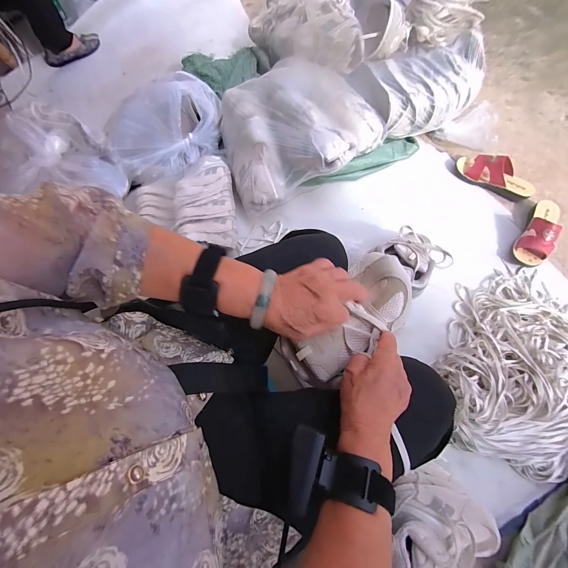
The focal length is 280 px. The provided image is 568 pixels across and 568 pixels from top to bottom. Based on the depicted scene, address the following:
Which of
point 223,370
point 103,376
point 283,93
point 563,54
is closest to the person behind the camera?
point 103,376

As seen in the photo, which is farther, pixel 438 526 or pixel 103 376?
pixel 438 526

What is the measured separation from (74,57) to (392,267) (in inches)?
62.22

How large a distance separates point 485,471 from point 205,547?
2.485 ft

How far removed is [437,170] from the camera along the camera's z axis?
928 millimetres

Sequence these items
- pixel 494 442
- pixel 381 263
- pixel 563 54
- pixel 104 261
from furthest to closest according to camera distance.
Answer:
pixel 563 54, pixel 494 442, pixel 381 263, pixel 104 261

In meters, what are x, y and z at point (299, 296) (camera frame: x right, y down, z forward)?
(0.017, 0.013, 0.299)

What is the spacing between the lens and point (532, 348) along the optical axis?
69.0 cm

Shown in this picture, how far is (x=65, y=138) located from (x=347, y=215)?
78.8cm

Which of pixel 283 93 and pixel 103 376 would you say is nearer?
pixel 103 376

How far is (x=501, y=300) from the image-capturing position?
0.780 m

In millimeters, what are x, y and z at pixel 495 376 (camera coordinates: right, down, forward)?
(493, 215, 664)

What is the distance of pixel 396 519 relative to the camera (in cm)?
39.9

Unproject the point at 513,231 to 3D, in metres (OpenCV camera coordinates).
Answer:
(0.685, -0.155, 0.849)

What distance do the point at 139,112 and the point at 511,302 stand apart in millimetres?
1092

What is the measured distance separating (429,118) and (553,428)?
2.858 ft

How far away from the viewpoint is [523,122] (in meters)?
0.998

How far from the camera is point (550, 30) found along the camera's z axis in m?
1.161

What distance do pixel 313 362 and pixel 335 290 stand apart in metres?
0.114

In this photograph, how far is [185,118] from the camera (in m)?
0.811

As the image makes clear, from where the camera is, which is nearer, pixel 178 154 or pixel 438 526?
pixel 438 526

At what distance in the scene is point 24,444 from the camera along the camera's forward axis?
0.143 m

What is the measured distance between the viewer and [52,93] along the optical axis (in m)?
1.168
